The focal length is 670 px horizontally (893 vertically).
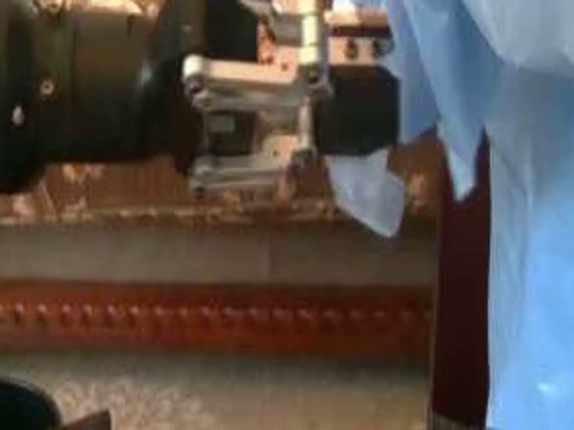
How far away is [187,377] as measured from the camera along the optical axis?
118.1 cm

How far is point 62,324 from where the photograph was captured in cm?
108.3

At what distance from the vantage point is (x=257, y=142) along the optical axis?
0.973 ft

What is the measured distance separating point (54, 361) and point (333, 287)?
54.3 centimetres

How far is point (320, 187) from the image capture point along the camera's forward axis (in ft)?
3.152

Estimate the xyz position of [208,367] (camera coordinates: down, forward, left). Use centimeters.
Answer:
(20.9, 120.9, 14.5)

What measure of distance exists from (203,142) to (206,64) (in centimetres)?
4.0

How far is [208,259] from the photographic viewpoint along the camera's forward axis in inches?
42.08

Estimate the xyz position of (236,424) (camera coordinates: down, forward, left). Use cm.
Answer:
(25.3, 106.9, 8.2)

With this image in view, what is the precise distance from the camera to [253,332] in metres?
1.080

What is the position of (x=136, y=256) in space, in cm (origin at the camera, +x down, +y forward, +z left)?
(5.1, 106.8, 24.6)

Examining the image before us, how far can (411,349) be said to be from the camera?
108.3cm

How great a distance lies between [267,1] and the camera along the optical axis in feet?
0.870

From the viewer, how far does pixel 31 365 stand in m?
1.200

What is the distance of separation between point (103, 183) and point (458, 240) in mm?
535

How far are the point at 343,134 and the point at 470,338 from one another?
43.2cm
